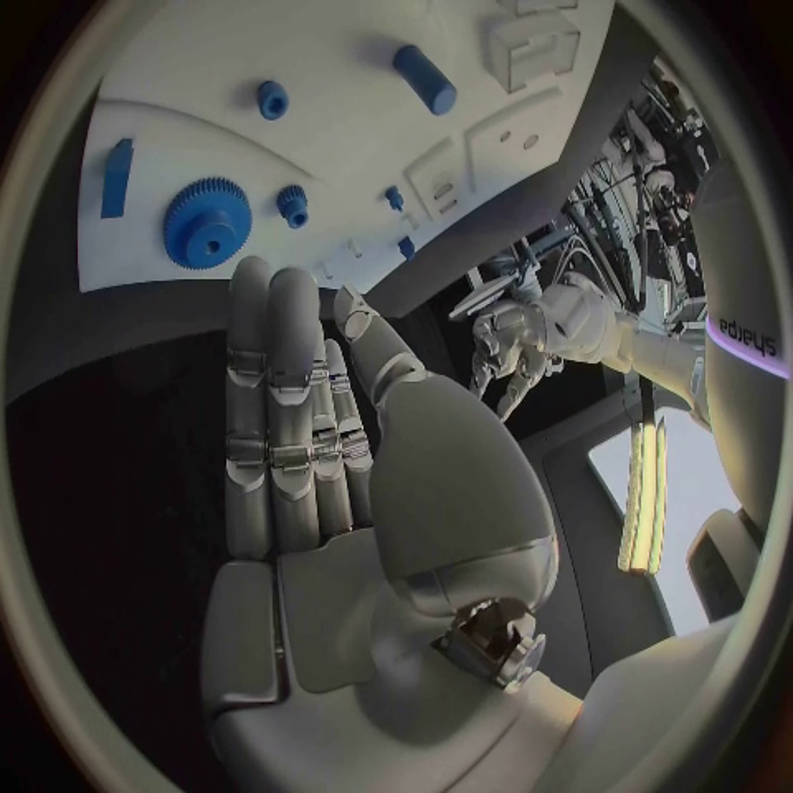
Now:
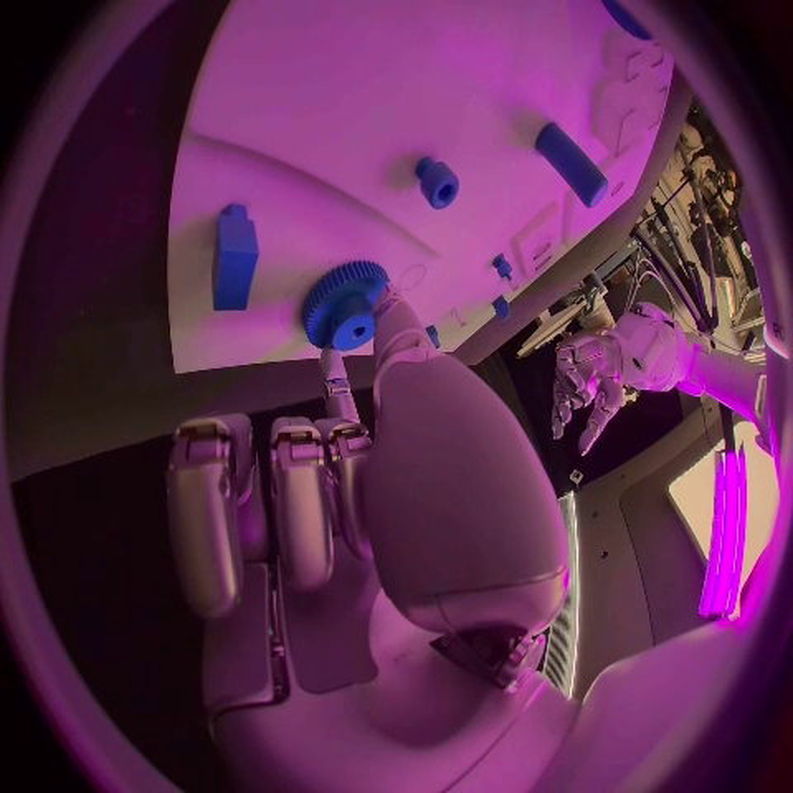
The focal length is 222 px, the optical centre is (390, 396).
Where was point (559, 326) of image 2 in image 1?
[490, 294]
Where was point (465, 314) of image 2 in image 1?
[361, 246]
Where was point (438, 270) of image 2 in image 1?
[320, 194]
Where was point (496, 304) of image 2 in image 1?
[402, 245]
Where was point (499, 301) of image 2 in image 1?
[405, 242]
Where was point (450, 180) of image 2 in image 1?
[278, 94]
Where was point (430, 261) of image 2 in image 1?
[308, 184]
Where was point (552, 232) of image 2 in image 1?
[451, 171]
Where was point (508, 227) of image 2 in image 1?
[395, 158]
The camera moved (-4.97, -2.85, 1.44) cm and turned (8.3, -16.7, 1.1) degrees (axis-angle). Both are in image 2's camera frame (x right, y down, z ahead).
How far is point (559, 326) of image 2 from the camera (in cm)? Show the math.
In image 1: (490, 294)
Lens distortion: too large to triangulate
Depth by eye ≈ 122.1 cm
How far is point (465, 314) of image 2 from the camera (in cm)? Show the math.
In image 1: (361, 246)
Lens distortion: too large to triangulate
Depth by eye ≈ 27.0 cm
